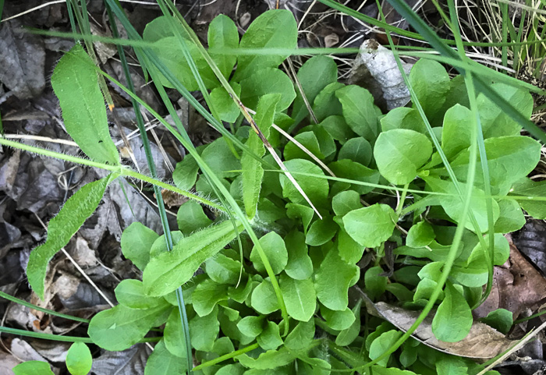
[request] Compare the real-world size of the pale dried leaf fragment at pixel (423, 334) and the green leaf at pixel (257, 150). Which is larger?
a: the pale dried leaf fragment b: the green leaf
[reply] a: the pale dried leaf fragment
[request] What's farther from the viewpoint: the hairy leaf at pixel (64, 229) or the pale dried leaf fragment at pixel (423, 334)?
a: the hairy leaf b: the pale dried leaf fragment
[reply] b: the pale dried leaf fragment
